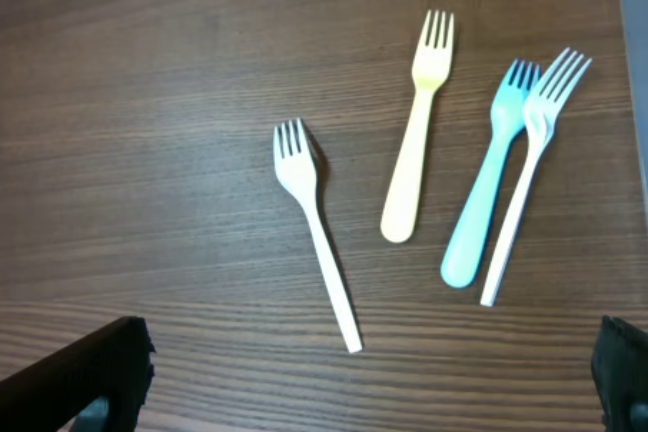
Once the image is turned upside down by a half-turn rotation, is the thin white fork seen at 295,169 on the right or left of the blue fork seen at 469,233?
right
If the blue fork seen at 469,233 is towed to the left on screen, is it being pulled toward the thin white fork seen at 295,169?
yes
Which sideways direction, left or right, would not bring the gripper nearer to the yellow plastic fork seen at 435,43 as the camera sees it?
left
